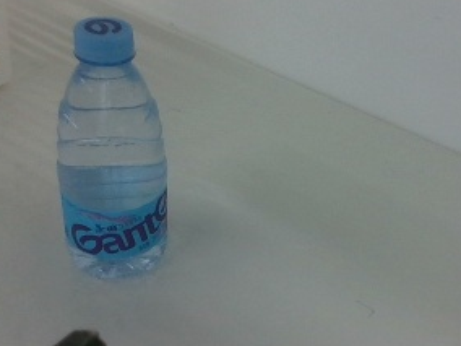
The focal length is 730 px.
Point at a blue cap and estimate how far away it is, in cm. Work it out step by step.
Location: (103, 34)
Endpoints: (75, 41), (133, 41)
Size in pixels = 133 − 75 = 58 px
Physical size ≈ 3.0 cm
Depth = focal length × physical size / size in pixels = 730 × 3.0 / 58 = 37.8 cm
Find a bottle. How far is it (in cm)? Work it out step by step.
Location: (111, 129)
Endpoints: (57, 148), (163, 148)
Size in pixels = 163 − 57 = 106 px
Physical size ≈ 5.9 cm
Depth = focal length × physical size / size in pixels = 730 × 5.9 / 106 = 40.6 cm
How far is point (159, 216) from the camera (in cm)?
45.8
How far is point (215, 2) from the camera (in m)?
0.741
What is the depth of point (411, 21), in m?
0.617
